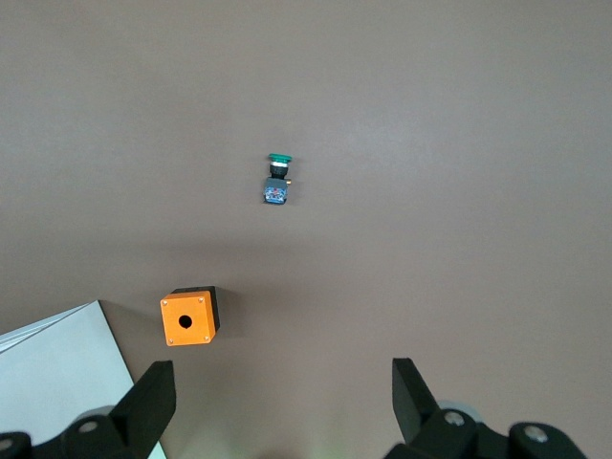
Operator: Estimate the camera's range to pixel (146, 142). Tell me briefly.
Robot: Estimated at 0.613 metres.
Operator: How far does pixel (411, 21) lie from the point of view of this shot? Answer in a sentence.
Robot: It's roughly 0.574 metres from the lens.
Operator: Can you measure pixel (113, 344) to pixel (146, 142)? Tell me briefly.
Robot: Roughly 0.360 metres.
